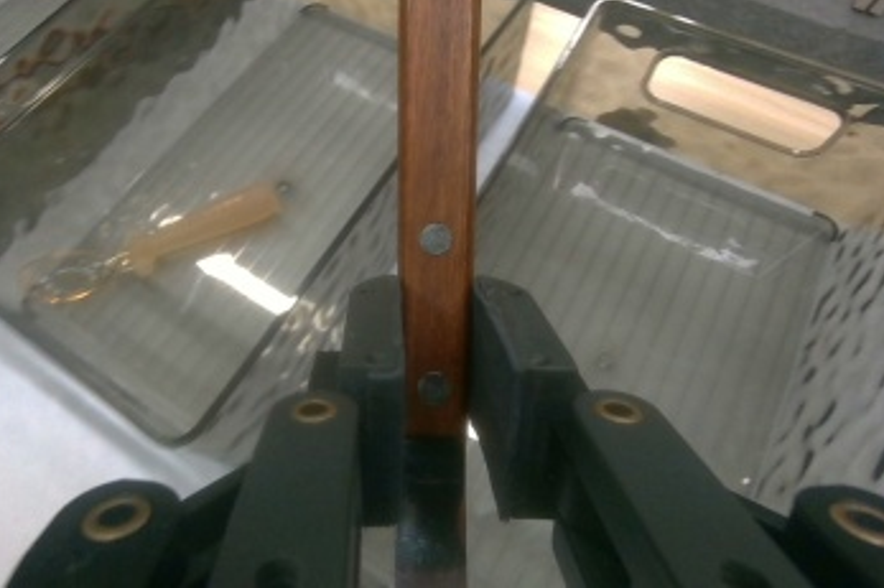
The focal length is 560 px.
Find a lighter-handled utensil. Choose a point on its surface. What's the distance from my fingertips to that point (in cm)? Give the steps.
Where the fingertips would meet: pixel (430, 315), depth ≈ 11.2 cm
Lighter-handled utensil: pixel (62, 276), depth ≈ 27.8 cm
Forward = object depth − fingertip depth = 27.8 − 11.2 = 16.6 cm
Right of the fingertips ≈ -17.2 cm
Down from the fingertips ≈ -1.0 cm
Distance = √(forward² + right² + down²) = √(16.6² + (-17.2)² + (-1.0)²) = 23.9 cm
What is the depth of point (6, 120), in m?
0.233
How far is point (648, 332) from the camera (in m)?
0.260
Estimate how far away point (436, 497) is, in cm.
9.0
